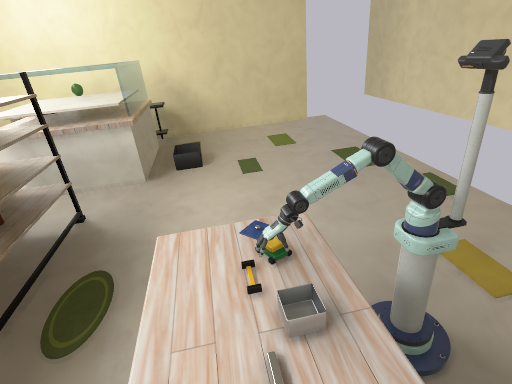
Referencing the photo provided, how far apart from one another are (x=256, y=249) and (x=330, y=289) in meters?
0.335

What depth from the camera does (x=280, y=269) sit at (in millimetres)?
1220

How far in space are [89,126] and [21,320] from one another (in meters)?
2.476

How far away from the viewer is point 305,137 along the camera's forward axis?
565.3 centimetres

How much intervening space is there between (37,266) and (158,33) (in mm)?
4780

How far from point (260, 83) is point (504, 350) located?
5.935 m

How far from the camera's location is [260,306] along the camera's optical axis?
105.7 cm

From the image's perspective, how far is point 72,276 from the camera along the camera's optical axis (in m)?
2.574

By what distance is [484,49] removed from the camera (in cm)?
110.8

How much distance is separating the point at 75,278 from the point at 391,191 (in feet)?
10.935

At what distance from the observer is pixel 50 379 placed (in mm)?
1748

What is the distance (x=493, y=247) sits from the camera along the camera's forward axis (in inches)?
95.79

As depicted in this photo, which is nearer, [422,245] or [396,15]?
[422,245]

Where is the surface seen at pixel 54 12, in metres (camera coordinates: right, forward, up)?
(-3.593, 5.287, 3.200)

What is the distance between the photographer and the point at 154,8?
5535 mm

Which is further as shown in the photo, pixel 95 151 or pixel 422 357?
pixel 95 151

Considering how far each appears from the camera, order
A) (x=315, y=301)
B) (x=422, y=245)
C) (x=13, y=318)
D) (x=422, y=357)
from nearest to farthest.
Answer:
1. (x=315, y=301)
2. (x=422, y=245)
3. (x=422, y=357)
4. (x=13, y=318)

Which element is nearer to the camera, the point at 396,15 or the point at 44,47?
the point at 44,47

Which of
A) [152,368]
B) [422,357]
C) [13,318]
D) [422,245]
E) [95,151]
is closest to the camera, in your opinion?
[152,368]

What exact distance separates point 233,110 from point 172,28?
1.949 meters

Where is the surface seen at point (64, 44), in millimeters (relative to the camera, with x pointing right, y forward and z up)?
(-3559, 5511, 2742)

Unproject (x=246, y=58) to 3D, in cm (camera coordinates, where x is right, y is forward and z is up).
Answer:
(-19.8, 619.3, 278.8)

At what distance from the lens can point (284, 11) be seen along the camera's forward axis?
5.957m
